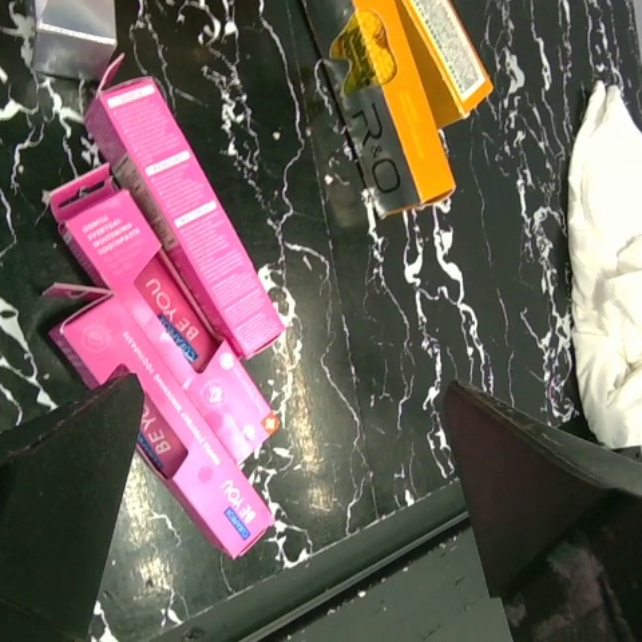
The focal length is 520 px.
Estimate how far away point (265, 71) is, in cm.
35.3
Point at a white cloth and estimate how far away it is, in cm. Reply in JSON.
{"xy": [641, 294], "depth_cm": 51.3}
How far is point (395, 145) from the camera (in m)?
0.355
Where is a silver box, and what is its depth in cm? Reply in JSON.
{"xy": [76, 30], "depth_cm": 24.8}
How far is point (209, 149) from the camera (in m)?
0.330
